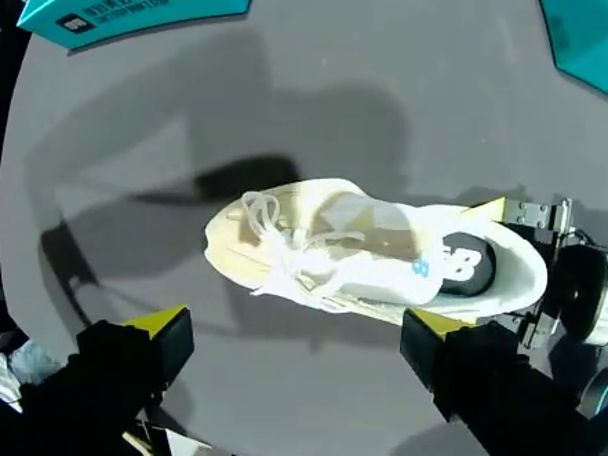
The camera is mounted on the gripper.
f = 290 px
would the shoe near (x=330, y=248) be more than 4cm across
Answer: Yep.
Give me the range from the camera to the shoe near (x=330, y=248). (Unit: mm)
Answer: About 199mm.
